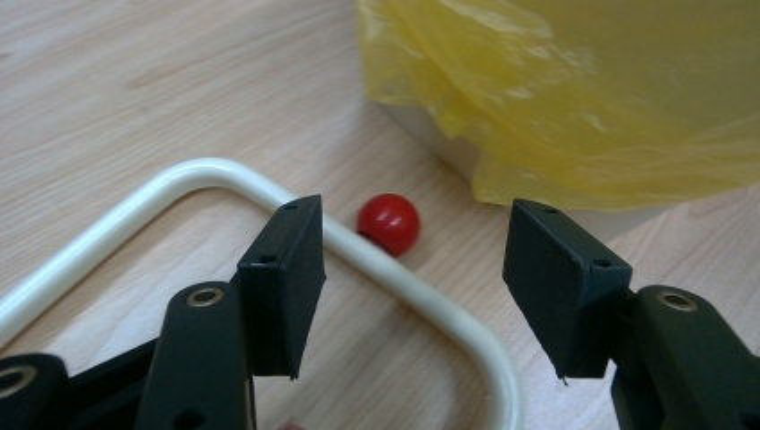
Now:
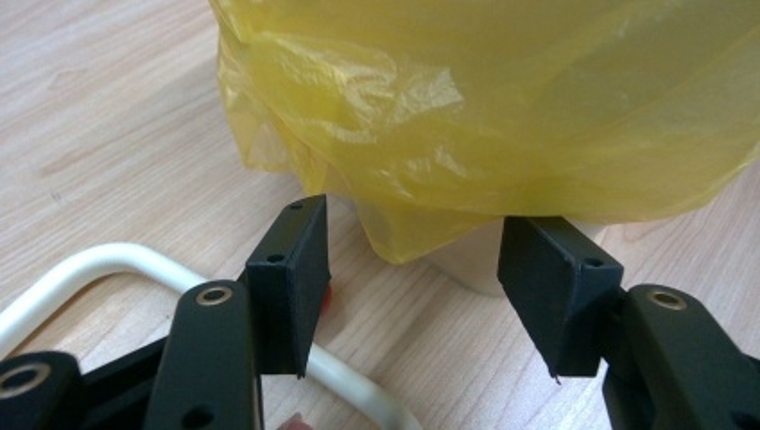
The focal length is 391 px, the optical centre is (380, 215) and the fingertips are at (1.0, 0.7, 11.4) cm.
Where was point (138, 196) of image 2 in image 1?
[226, 117]
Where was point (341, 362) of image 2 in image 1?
[429, 286]
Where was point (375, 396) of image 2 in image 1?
[462, 319]
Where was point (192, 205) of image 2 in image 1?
[282, 130]
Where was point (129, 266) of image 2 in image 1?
[223, 181]
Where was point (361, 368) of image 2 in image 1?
[447, 292]
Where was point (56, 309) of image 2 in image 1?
[149, 218]
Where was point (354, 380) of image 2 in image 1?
[438, 303]
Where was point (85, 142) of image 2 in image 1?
[170, 60]
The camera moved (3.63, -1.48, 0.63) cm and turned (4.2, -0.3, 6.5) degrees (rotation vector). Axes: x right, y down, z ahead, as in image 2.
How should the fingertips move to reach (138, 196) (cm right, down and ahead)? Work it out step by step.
Match in image 1: (226, 117)
Lens distortion: small
Without the rotation = (226, 117) rotated by (-4.2, 0.3, -6.5) degrees = (222, 165)
Disparity in x = 222 - 138 = 84 px
Pixels from centre = 222 - 380 = -158 px
Depth = (focal length * move right - pixels from centre * move ahead) / disparity = (391 * 3.63 - (-158) * 0.63) / 84 = (1419.33 - (-99.54)) / 84 = 1518.87 / 84 = 18.1 cm
Right of the camera = (x - centre x) * depth / focal length = (138 - 380) * 18.1 / 391 = -11.2 cm
Down from the camera = (y - centre y) * depth / focal length = (196 - 215) * 18.1 / 391 = -0.9 cm
From the fingertips = (right, down, depth) - fingertips = (-11.2, -0.9, 18.1) - (1.0, 0.7, 11.4) = (-12.2, -1.6, 6.7) cm
If I closed now, would that point be between the fingertips? no
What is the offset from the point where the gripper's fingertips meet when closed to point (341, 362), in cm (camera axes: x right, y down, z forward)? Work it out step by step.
Match in image 1: (429, 286)
Lens distortion: small
Without the rotation = (429, 286) rotated by (-4.2, 0.3, -6.5) degrees = (441, 310)
Disparity in x = 441 - 341 = 100 px
Pixels from centre = 441 - 380 = 61 px
Depth = (focal length * move right - pixels from centre * move ahead) / disparity = (391 * 3.63 - 61 * 0.63) / 100 = (1419.33 - 38.43) / 100 = 1380.9 / 100 = 13.8 cm
Right of the camera = (x - centre x) * depth / focal length = (341 - 380) * 13.8 / 391 = -1.4 cm
Down from the camera = (y - centre y) * depth / focal length = (362 - 215) * 13.8 / 391 = 5.2 cm
From the fingertips = (right, down, depth) - fingertips = (-1.4, 5.2, 13.8) - (1.0, 0.7, 11.4) = (-2.4, 4.5, 2.4) cm
If I closed now, would that point be between the fingertips? no
